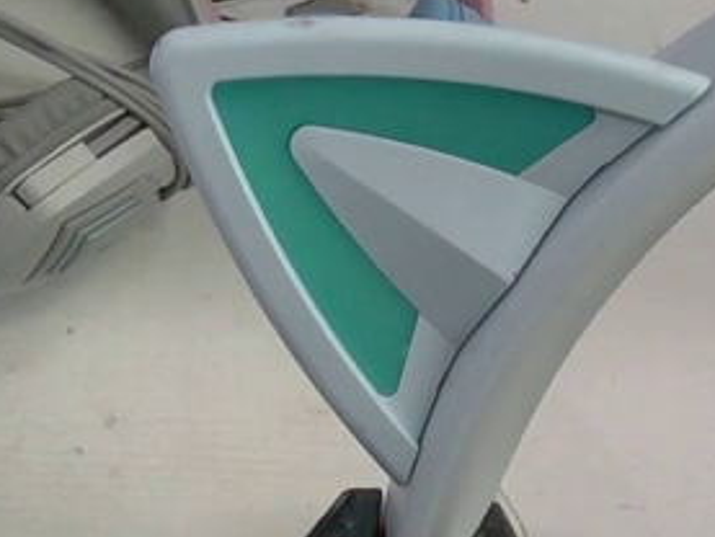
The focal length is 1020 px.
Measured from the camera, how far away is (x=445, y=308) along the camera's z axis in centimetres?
10.9

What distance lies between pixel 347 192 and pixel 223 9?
0.475 m

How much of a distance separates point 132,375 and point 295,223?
394mm

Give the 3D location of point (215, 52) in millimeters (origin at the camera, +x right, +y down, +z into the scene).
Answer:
(-14, -21, 105)

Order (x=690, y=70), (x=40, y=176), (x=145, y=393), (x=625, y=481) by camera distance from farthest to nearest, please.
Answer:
(x=625, y=481) → (x=145, y=393) → (x=40, y=176) → (x=690, y=70)

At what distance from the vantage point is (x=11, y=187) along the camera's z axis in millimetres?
392

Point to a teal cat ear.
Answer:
(403, 197)

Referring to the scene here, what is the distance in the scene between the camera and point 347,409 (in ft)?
0.367

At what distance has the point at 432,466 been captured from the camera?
11.1 centimetres

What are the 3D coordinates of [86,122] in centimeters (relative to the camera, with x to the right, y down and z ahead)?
(-10.2, -5.4, 40.9)

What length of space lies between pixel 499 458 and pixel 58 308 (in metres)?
0.400

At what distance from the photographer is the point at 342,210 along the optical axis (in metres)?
0.108

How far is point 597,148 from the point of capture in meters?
0.102

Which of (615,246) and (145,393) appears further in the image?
(145,393)

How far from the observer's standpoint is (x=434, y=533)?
0.112 m

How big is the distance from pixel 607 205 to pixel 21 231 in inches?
13.01

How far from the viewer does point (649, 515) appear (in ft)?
1.924

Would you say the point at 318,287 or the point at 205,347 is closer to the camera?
the point at 318,287
